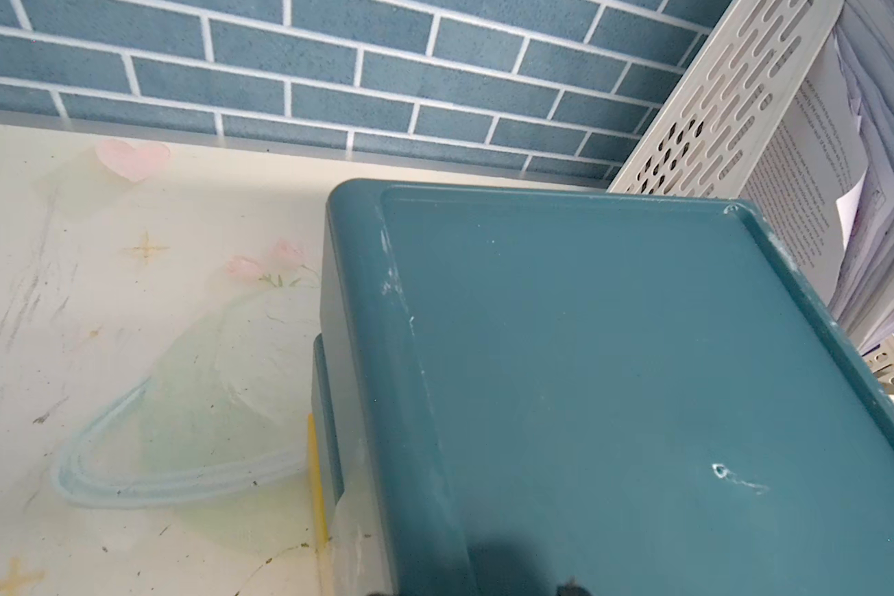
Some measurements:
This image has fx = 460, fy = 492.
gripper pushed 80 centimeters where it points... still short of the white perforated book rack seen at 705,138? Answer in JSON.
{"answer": false}

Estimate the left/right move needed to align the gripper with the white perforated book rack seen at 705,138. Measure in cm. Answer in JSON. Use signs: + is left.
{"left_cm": -19}

